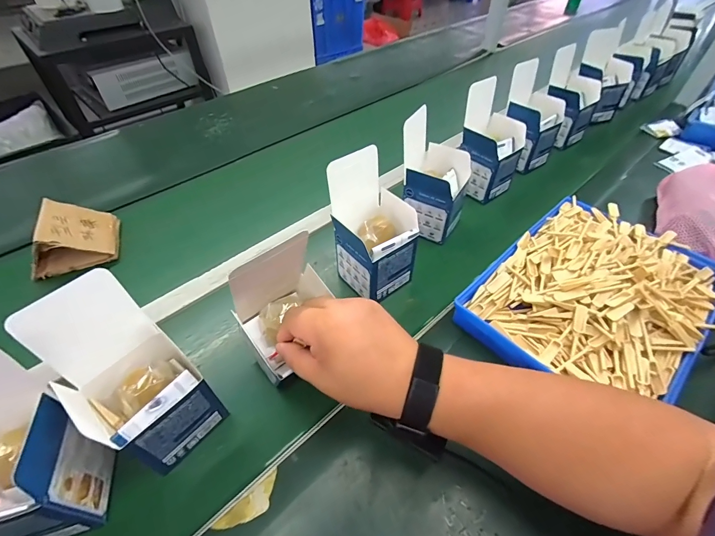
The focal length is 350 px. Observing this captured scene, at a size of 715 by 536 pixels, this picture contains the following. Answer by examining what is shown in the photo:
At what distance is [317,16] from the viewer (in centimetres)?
211.8

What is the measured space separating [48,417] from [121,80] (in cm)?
199.6

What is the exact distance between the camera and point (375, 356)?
0.27 meters

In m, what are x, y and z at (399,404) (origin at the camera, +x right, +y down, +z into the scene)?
(0.033, 0.107, 0.274)

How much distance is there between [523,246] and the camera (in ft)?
1.66

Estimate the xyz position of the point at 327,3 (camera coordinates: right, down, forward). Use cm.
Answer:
(-17.9, -160.0, 211.7)

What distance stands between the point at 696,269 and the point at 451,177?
1.172 ft

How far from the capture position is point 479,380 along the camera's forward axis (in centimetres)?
27.3

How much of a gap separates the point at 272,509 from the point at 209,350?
204 millimetres

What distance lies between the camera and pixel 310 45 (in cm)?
217.9

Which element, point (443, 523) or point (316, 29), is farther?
point (316, 29)

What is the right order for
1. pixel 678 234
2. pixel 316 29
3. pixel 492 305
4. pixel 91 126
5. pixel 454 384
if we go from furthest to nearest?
pixel 316 29 → pixel 91 126 → pixel 678 234 → pixel 492 305 → pixel 454 384

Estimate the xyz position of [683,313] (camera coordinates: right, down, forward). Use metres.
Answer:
(0.382, 0.054, 0.411)

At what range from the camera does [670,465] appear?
0.23 m

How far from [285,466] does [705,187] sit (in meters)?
0.77

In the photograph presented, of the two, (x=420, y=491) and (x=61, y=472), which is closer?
(x=61, y=472)

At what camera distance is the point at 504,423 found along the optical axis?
10.06 inches

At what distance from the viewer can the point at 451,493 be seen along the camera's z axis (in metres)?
0.34

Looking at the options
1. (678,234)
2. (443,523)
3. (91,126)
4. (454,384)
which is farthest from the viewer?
(91,126)

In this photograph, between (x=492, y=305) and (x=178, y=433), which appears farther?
(x=492, y=305)

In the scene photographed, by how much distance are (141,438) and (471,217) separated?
56.1cm

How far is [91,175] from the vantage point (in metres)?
0.80

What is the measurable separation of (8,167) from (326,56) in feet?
6.70
